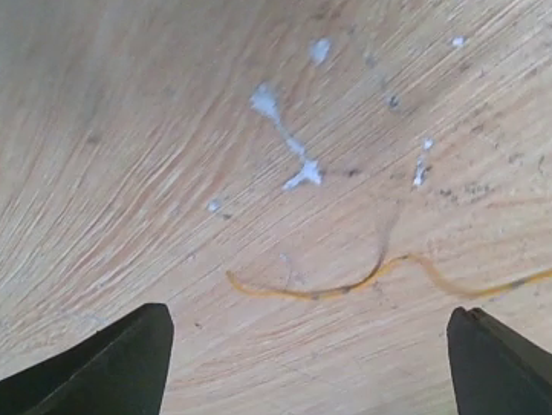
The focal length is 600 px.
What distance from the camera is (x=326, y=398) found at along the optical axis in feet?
1.04

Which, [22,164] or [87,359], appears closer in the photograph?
[87,359]

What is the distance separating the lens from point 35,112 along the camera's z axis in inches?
7.54

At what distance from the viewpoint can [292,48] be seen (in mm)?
155

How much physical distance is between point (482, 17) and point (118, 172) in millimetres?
125

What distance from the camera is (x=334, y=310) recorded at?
247mm

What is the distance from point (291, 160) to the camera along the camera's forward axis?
18.5 cm

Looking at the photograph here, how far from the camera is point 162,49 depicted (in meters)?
0.16

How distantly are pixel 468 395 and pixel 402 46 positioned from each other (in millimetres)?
84

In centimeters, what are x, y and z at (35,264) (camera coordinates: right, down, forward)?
(-10.4, 2.5, 26.3)

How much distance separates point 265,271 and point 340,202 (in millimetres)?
53

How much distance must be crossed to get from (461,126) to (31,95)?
12.6 cm

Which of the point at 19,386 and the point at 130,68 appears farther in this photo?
the point at 130,68

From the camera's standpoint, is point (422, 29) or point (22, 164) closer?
point (422, 29)

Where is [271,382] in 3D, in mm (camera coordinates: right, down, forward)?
(-2, 93, 314)

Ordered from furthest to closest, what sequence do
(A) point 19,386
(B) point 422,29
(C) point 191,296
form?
(C) point 191,296 → (B) point 422,29 → (A) point 19,386

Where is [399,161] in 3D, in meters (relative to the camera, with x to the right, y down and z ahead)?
(0.037, -0.013, 0.177)

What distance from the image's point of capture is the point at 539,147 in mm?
163

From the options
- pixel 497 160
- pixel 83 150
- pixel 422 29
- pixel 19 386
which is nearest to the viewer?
pixel 19 386

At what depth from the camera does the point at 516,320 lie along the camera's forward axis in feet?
0.75

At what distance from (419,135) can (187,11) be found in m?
0.07

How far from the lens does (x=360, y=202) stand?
0.20 metres

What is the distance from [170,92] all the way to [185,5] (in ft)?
0.10
